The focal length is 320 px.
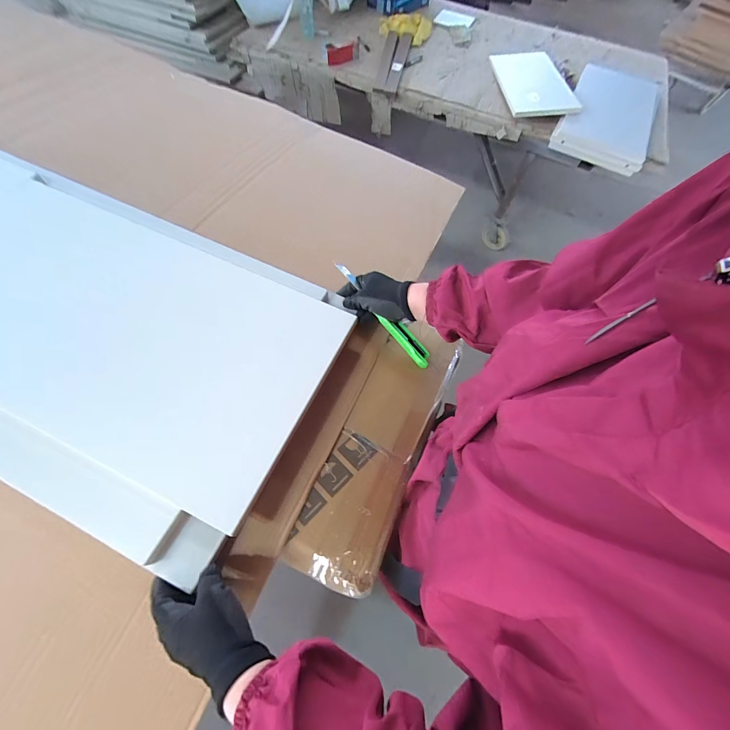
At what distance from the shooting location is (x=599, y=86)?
4.428 ft

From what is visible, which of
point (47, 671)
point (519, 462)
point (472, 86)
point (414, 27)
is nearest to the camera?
point (519, 462)

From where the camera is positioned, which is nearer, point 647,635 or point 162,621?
point 647,635

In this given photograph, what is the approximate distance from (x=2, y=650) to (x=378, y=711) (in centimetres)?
45.5

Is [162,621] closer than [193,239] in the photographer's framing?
Yes

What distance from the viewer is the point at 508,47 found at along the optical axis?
4.635 ft

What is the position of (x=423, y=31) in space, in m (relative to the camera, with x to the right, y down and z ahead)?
(0.268, -1.520, 1.469)

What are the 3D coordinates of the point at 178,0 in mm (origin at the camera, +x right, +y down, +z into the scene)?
(-852, -1661, 1470)

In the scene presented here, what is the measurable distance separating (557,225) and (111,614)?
2433 mm

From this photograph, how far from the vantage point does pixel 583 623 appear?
0.123m

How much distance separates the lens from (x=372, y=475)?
44.9 cm

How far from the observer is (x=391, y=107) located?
1341 mm

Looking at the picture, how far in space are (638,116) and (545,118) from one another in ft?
1.123

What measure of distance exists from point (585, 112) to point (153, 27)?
200.6cm

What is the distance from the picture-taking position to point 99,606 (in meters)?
0.395

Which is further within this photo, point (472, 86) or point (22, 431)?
point (472, 86)

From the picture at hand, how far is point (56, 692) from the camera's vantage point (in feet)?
1.206

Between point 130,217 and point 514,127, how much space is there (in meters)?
1.359

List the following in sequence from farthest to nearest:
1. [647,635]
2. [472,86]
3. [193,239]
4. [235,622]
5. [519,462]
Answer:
[472,86] → [193,239] → [235,622] → [519,462] → [647,635]

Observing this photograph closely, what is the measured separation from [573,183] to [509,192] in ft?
2.185

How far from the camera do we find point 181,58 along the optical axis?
5.478 feet

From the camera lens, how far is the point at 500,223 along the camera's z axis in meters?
1.591

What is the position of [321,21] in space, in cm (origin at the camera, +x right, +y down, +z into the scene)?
(-19.0, -148.6, 139.7)
